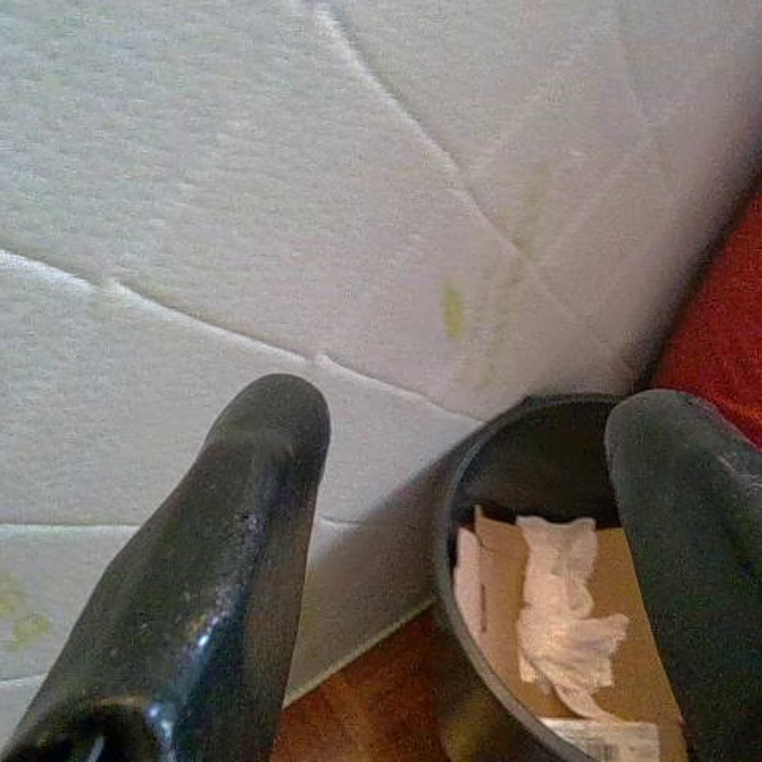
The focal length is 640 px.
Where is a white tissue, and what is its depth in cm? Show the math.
Position in the image: (565, 646)
Endpoints: (573, 523), (573, 710)
Size in the image = 710 − 523 = 187 px
Actual size ≈ 15.1 cm
Depth = focal length × actual size ÷ size in the image = 640 × 15.1 ÷ 187 = 51.7 cm
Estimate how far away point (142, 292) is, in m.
0.241
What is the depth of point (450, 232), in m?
0.327
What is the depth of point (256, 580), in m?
0.062
